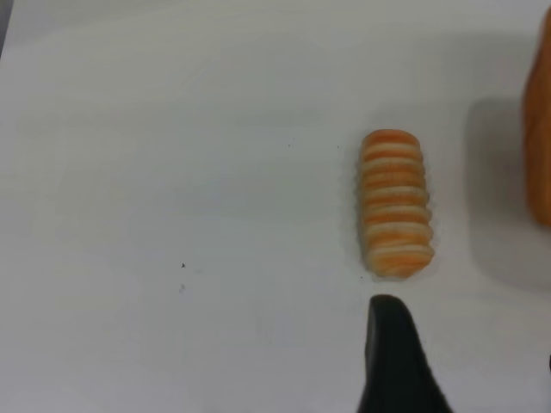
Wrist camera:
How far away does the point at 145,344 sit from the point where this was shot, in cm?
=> 46 centimeters
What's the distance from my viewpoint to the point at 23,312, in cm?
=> 48 centimeters
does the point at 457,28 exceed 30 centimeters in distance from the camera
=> Yep
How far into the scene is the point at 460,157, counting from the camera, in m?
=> 0.54 meters
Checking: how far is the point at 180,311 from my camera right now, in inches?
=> 19 inches
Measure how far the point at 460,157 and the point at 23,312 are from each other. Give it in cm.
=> 44 centimeters
